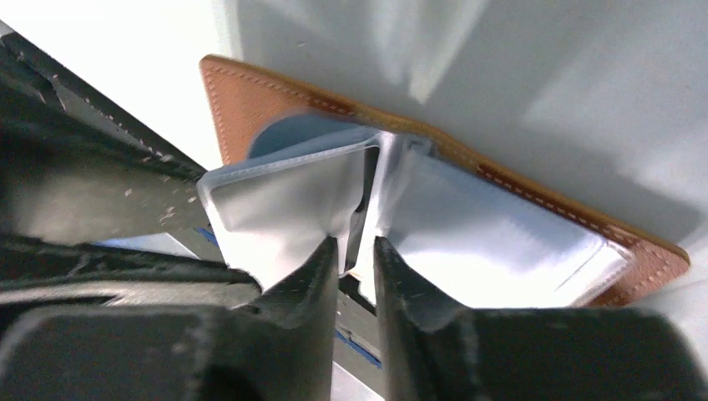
What's the along-axis gap between the gripper tips and the brown leather card holder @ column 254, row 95 in cm? Number only. -> 3.6
lateral offset of the brown leather card holder from the gripper fingers in cm? Number only. Count right as positive. -> -3.8
